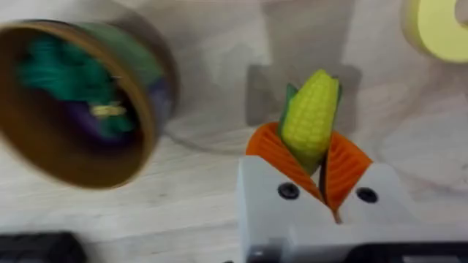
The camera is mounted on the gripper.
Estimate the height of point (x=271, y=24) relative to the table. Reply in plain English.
Relative to the table, the height of point (x=271, y=24) is 0.0 centimeters.
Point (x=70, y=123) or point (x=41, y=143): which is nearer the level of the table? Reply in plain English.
Of point (x=70, y=123) and point (x=41, y=143), point (x=70, y=123) is lower.
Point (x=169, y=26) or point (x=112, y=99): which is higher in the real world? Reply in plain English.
The one that's higher is point (x=112, y=99).
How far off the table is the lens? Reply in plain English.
The camera is 27.2 centimeters above the table.
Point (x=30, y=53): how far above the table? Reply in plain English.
Measured up from the table, point (x=30, y=53) is at 6.2 centimeters.
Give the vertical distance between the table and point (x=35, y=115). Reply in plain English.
Point (x=35, y=115) is 5.7 centimeters above the table.
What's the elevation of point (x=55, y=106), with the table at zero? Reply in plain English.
Point (x=55, y=106) is 4.0 centimeters above the table.
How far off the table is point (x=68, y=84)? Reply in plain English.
Measured up from the table, point (x=68, y=84) is at 6.6 centimeters.
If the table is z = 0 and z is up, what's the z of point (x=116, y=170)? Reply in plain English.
Measured up from the table, point (x=116, y=170) is at 7.0 centimeters.
